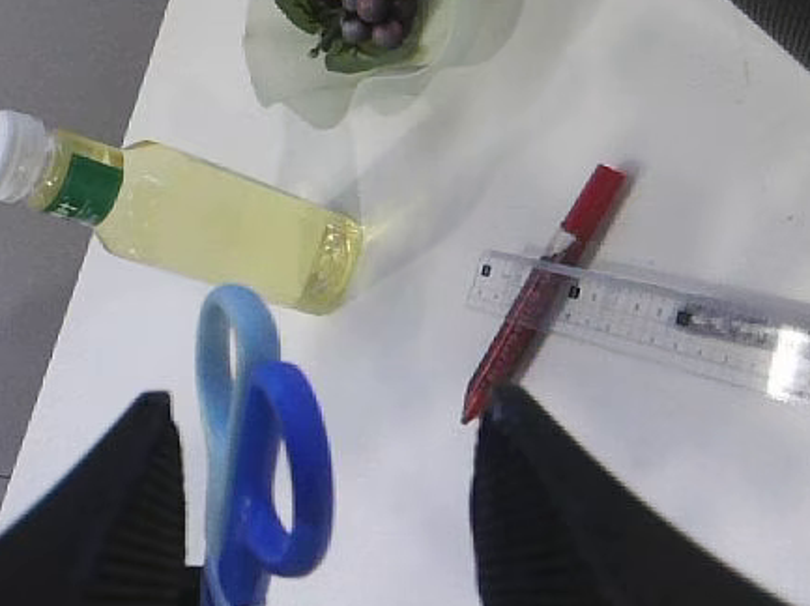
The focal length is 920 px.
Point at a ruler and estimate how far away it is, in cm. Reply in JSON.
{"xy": [790, 350], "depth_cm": 32.1}
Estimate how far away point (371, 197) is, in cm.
52.9
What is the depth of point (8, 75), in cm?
110.3
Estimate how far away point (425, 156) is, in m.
0.504
